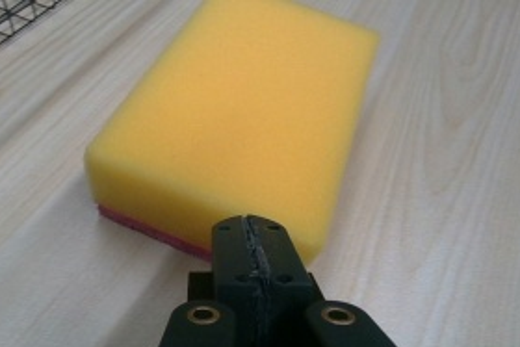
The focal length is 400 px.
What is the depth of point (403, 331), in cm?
13.1
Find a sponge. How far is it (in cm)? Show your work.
Location: (221, 143)
Edges: (129, 98), (346, 154)
Apparent size = sqrt((346 - 129)^2 + (154 - 98)^2) = 224 px
Actual size ≈ 7.1 cm
Distance = focal length * actual size / apparent size = 400 * 7.1 / 224 = 12.7 cm
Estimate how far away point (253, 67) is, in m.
0.140
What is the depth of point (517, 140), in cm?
18.4
